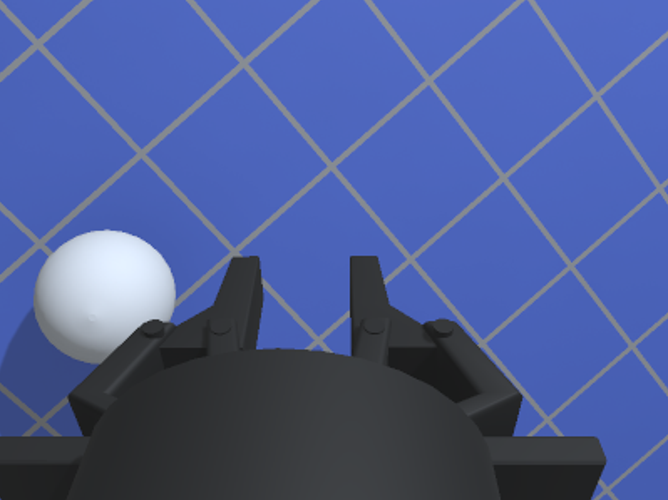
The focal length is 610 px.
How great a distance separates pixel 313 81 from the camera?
0.706 feet

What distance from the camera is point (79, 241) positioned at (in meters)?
0.187

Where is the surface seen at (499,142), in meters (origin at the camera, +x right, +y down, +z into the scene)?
(0.063, -0.040, 0.231)

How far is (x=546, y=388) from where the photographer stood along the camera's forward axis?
0.842 ft

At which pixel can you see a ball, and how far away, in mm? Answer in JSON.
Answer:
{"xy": [101, 293], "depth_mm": 178}

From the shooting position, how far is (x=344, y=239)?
0.229m

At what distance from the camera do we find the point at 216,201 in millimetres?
219

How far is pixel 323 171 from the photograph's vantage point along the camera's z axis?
22.3 cm

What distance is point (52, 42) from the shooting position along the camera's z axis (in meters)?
0.199

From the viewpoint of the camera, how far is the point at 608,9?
22.7 centimetres
